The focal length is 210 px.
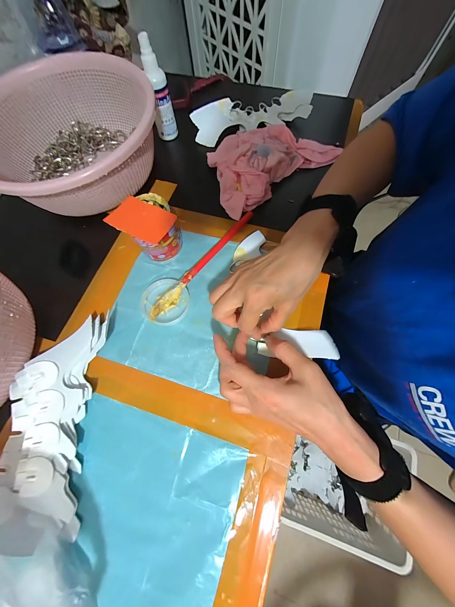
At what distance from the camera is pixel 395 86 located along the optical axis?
727 millimetres

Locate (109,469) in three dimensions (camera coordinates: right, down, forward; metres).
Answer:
(-0.137, 0.193, 0.248)

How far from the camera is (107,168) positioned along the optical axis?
286 mm

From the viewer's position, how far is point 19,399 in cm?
26.4

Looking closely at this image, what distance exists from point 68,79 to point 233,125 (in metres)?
0.29

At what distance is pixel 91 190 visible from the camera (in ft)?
0.99

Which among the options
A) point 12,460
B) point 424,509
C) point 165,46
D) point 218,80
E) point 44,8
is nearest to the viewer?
point 424,509

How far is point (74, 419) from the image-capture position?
10.33 inches

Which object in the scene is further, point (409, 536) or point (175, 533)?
point (175, 533)

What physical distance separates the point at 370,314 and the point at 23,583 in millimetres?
421

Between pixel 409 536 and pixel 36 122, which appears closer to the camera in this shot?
pixel 409 536

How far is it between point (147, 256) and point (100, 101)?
0.33 metres

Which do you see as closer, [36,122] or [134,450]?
[134,450]

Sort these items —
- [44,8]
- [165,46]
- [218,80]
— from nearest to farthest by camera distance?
[44,8], [218,80], [165,46]

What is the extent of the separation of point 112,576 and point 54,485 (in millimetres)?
109

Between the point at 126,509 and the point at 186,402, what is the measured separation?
0.404ft

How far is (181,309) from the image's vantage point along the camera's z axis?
0.31 metres

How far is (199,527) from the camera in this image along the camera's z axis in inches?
9.03

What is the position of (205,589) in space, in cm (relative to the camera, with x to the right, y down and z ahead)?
(-2.2, 28.4, 21.2)

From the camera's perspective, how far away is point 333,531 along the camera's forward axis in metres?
0.63

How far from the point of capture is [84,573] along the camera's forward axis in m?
0.22

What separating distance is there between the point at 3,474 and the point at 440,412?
43.3 centimetres

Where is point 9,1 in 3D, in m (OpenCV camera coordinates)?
(-0.353, -0.488, 0.345)
